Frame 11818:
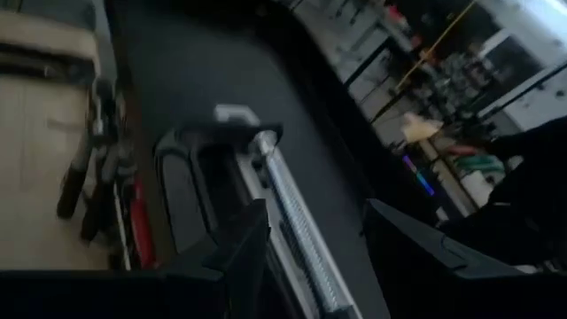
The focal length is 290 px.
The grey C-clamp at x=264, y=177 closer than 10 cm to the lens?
No.

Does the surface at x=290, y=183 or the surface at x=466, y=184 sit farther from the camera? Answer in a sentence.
Depth comparison of the surface at x=290, y=183 and the surface at x=466, y=184: the farther is the surface at x=466, y=184.

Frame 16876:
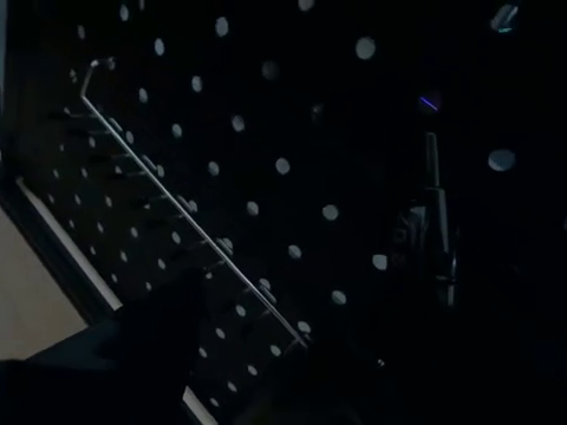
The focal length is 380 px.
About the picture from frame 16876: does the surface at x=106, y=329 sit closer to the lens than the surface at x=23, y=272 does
Yes.

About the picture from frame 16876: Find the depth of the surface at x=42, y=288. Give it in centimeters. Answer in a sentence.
The camera sees the surface at x=42, y=288 at a depth of 33.0 cm.

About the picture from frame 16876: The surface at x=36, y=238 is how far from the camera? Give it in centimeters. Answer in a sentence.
The camera is separated from the surface at x=36, y=238 by 33.3 cm.

